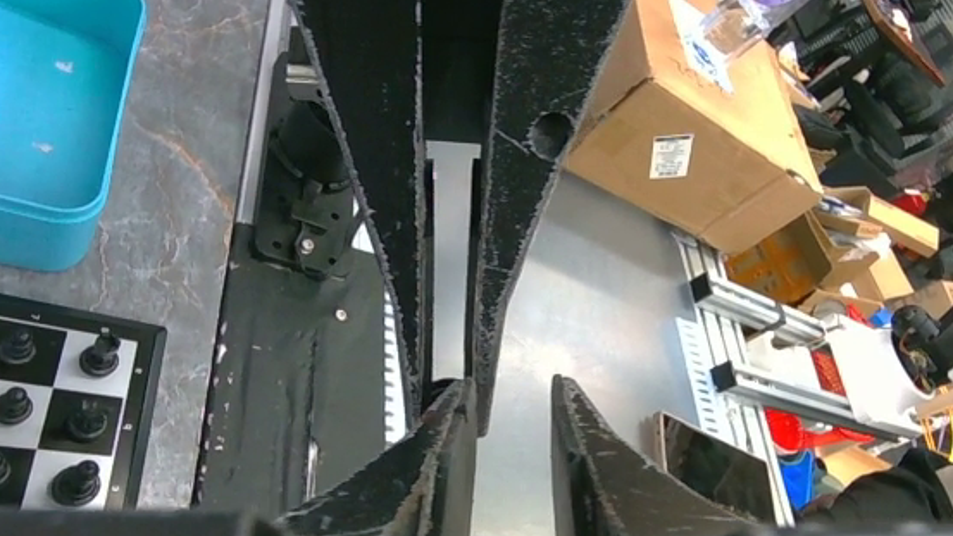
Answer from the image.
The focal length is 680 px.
Tell me whether the blue tray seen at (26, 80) is left or right of the end effector.
Answer:
left
Estimate how much forward motion is left before the fingertips draw level with the blue tray. Answer in mm.
Answer:
289
